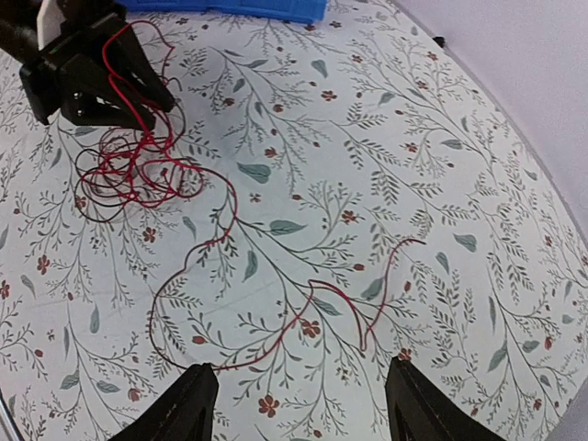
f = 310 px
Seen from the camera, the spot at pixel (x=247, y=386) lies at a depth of 229 millimeters.
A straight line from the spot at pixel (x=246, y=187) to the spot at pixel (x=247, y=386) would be 174 millimeters long.
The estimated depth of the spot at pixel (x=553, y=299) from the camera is 283 millimeters.
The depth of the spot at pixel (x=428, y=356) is 251 millimeters.
